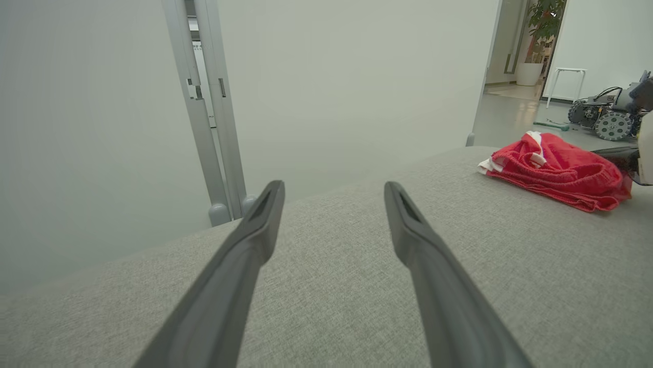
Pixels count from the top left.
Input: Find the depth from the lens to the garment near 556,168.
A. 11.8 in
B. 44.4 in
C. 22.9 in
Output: A
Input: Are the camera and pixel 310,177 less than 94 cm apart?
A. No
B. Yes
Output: B
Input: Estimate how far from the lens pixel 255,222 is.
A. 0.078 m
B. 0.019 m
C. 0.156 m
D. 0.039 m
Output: A
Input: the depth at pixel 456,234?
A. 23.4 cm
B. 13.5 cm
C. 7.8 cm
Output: A
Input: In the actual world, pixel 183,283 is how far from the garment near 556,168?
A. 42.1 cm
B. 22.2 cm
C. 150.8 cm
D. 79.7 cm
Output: A
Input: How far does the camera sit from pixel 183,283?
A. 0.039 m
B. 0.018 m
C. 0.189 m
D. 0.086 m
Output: C
